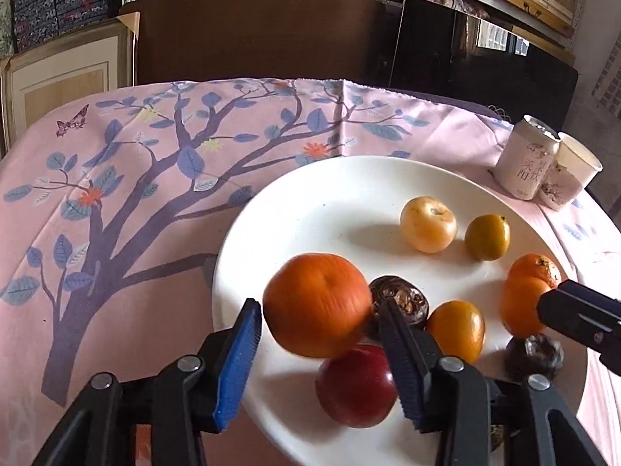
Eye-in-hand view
### Could you tell me how far apart the dark chestnut-like fruit seen at 533,355 and the white plate seen at 338,206 really are in inches? No need to be exact. Digits only.
7

### Which object, the dark chestnut-like fruit seen at 533,355 or the large orange seen at 317,299, has more distance to the camera?
dark chestnut-like fruit

### Is the breadth of the large orange seen at 317,299 smaller than 1.1 inches?
no

### Let me know the depth of the white plate. In inches, please. No need to be exact. Digits only.
9

